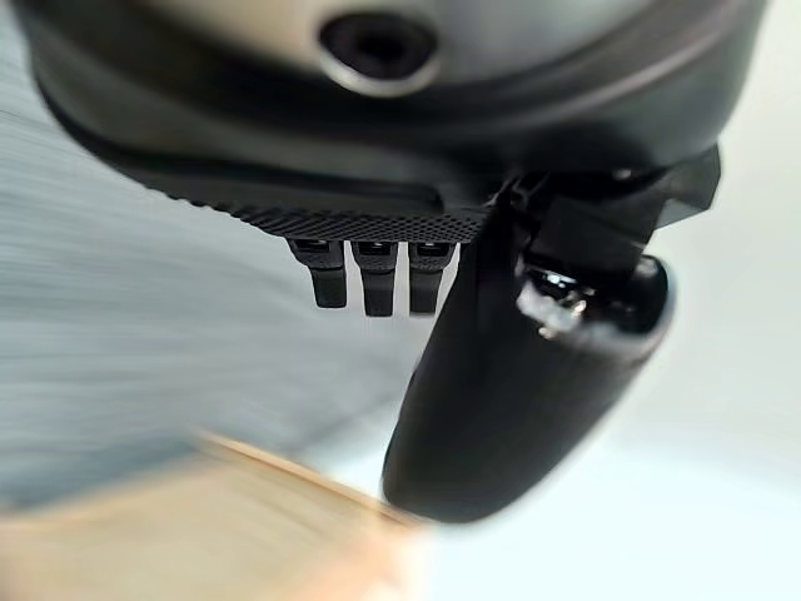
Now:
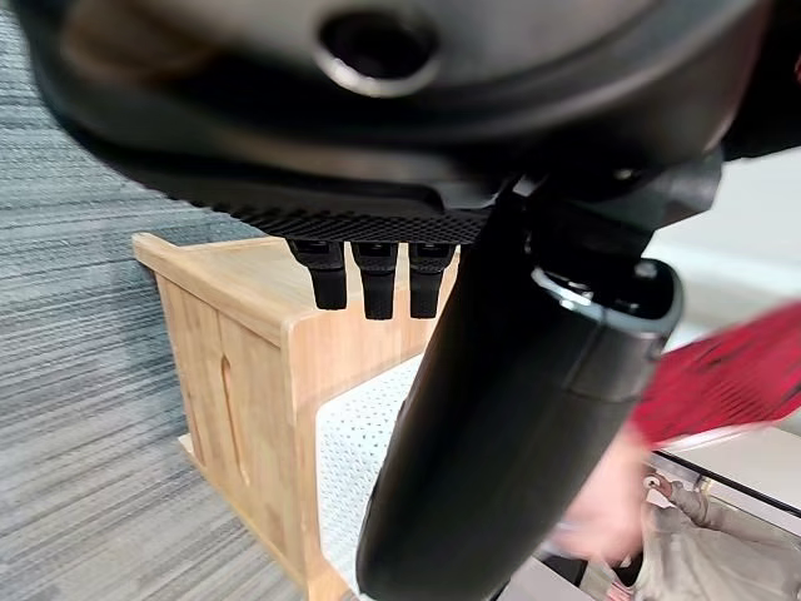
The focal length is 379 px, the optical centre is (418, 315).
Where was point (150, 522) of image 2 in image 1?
out of view
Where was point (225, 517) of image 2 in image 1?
out of view
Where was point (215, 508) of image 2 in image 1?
out of view
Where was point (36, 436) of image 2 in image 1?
out of view
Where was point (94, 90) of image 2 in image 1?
on the gripper
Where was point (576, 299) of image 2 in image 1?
moved
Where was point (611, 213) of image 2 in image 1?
on the gripper
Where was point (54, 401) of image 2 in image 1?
out of view
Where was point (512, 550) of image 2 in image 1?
on the gripper
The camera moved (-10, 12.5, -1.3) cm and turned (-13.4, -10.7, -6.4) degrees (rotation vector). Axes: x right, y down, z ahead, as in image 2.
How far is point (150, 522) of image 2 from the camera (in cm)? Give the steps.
Match in image 1: out of view, so can't triangulate
Estimated depth ≈ 76.0 cm
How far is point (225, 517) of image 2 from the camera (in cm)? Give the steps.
Match in image 1: out of view, so can't triangulate
Estimated depth ≈ 89.8 cm
